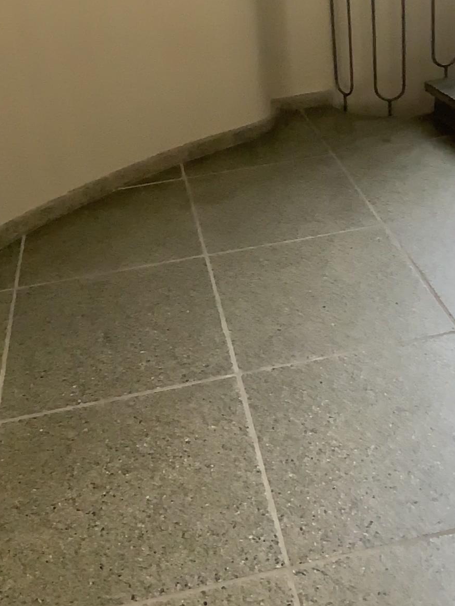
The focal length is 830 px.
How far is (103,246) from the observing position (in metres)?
3.18

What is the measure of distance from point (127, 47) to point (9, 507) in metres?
2.06

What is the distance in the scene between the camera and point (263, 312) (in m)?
2.67

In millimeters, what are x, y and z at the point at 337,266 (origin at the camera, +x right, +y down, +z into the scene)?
(382, -128, 2855)

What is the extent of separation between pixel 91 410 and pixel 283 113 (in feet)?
7.56

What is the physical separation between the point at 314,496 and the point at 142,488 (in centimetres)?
42

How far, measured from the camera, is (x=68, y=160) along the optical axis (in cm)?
344

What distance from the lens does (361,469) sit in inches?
80.5

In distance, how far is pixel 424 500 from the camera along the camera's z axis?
193 centimetres

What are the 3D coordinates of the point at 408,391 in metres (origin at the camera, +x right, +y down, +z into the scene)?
(0.49, 0.24, 2.26)

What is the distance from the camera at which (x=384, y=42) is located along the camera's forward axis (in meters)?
4.13

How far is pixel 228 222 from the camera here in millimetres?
3227

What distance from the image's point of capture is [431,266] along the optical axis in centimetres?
278

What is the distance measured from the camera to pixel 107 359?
2552 millimetres

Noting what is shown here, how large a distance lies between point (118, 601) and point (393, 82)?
3.17m

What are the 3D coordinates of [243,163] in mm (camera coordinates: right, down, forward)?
(74, -625, 3706)

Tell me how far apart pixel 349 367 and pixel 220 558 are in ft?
2.38
